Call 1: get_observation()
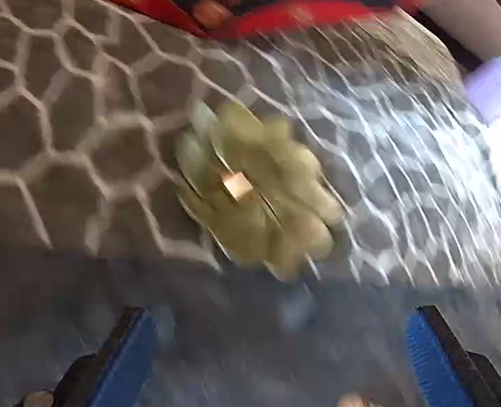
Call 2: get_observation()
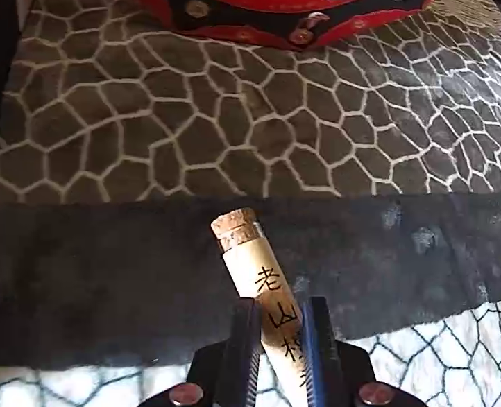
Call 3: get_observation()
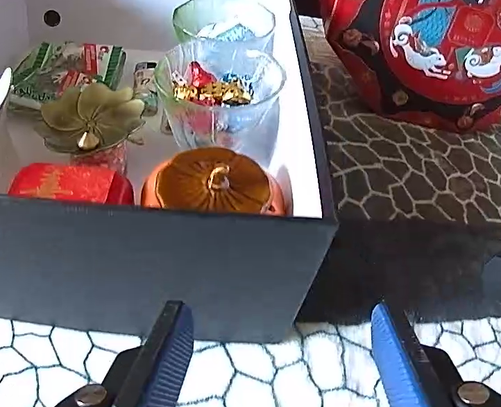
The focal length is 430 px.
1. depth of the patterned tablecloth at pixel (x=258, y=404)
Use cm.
around 22.1 cm
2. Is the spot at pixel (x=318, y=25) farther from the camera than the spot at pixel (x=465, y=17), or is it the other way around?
the spot at pixel (x=318, y=25)
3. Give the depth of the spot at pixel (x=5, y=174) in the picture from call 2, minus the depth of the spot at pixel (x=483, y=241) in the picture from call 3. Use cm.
-10.2 cm
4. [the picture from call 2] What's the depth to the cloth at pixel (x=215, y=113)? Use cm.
around 28.2 cm
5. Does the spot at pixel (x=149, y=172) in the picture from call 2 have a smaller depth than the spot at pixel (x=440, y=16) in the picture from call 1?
yes
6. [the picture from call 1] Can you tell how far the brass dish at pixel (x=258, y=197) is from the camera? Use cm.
around 19.4 cm
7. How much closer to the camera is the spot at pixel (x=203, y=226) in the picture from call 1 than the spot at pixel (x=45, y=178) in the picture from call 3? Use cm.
5.4 cm
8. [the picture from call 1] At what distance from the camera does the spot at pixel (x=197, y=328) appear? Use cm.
around 15.0 cm
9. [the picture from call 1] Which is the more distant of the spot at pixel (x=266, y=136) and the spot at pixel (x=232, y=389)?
the spot at pixel (x=266, y=136)
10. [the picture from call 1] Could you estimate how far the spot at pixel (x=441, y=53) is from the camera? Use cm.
around 46.9 cm
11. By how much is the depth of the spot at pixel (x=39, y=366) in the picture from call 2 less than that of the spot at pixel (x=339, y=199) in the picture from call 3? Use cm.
15.1 cm
